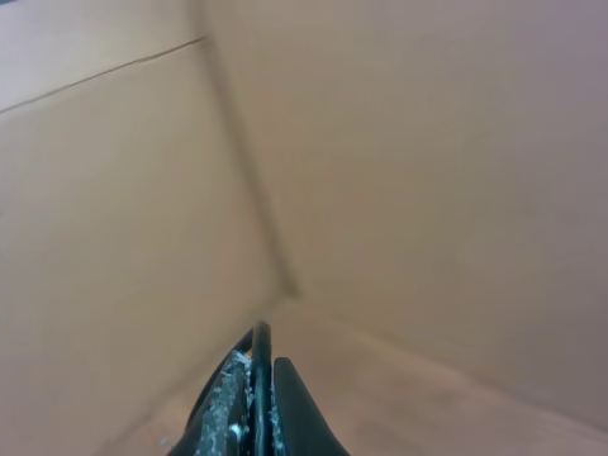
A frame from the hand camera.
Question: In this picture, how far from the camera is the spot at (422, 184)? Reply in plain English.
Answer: Relative to the camera, the spot at (422, 184) sits at a depth of 62.2 centimeters.

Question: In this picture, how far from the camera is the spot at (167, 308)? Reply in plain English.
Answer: Relative to the camera, the spot at (167, 308) sits at a depth of 89.2 centimeters.

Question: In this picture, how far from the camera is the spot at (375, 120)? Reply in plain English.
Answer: Relative to the camera, the spot at (375, 120) sits at a depth of 61.7 centimeters.

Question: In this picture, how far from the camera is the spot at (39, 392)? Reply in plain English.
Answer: Relative to the camera, the spot at (39, 392) sits at a depth of 72.8 centimeters.

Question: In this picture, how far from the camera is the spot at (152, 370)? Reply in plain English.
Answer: Relative to the camera, the spot at (152, 370) sits at a depth of 88.6 centimeters.

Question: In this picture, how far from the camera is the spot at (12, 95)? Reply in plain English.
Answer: Relative to the camera, the spot at (12, 95) sits at a depth of 63.2 centimeters.

